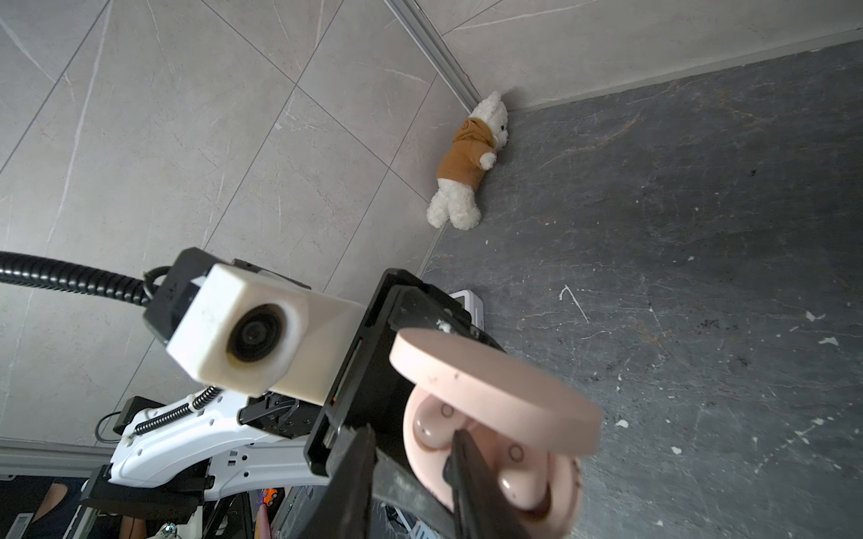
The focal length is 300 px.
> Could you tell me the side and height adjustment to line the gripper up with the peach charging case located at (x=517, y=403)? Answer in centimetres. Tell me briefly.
Roughly 2.4 cm to the right and 3.3 cm up.
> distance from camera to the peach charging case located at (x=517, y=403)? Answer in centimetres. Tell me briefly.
6.6 cm from the camera.
